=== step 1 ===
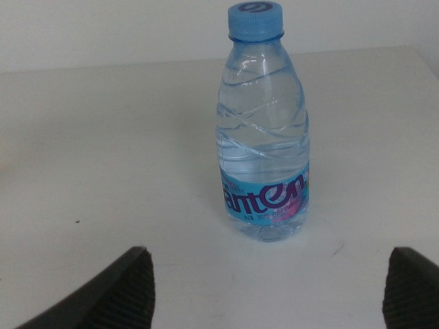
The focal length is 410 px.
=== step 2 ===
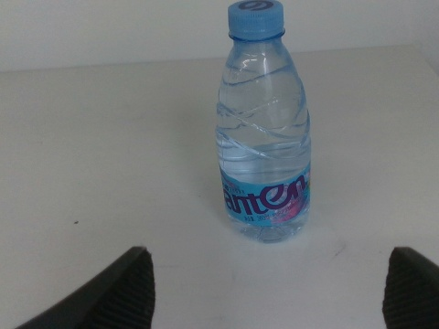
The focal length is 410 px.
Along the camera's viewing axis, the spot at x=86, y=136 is 47.7 centimetres out.
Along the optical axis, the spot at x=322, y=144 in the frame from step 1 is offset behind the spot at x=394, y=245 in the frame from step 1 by 11.6 centimetres.
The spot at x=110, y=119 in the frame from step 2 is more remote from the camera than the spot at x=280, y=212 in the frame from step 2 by 21.7 centimetres.
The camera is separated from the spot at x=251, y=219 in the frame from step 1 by 29.9 centimetres.
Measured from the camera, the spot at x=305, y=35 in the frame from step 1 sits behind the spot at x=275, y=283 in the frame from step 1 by 30.9 centimetres.
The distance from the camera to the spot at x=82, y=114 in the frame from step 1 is 52.4 centimetres.
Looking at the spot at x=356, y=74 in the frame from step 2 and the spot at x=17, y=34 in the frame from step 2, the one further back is the spot at x=17, y=34 in the frame from step 2.
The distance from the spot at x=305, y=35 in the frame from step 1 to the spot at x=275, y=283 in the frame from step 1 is 42.1 centimetres.
